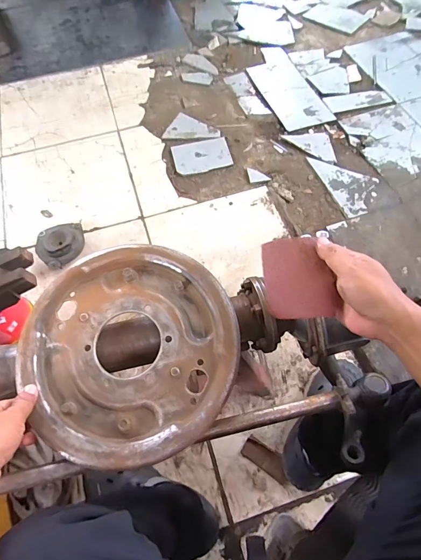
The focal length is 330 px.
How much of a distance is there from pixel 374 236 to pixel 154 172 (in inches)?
27.44

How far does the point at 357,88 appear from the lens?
4.018 feet

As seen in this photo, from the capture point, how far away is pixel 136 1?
151.1cm

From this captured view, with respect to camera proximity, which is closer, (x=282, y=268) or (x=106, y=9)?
(x=282, y=268)

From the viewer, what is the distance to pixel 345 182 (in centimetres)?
102.8

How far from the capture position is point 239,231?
96.8 cm

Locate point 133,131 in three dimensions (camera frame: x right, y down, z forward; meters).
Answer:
(-0.269, -0.518, 1.153)

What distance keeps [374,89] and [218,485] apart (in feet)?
4.540

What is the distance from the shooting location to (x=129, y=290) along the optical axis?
49.3 cm

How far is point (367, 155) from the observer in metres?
1.094

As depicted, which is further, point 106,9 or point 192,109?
point 106,9

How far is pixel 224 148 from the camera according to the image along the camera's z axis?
1107mm

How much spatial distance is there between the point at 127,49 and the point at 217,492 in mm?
1571

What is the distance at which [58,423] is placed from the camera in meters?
0.423

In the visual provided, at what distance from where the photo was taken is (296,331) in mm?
536

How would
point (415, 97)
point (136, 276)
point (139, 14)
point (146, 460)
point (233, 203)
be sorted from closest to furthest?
point (146, 460) → point (136, 276) → point (233, 203) → point (415, 97) → point (139, 14)

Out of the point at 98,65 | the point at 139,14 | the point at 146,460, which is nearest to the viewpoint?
the point at 146,460

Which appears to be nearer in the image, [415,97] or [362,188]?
[362,188]

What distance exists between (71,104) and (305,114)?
85.0 cm

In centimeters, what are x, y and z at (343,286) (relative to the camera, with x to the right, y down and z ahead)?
(14.4, 0.7, 35.8)

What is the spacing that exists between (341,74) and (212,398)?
1.334 m

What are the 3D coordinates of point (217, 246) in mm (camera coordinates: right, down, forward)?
(19, -94, 946)

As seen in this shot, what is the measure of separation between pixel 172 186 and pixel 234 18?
3.127 ft
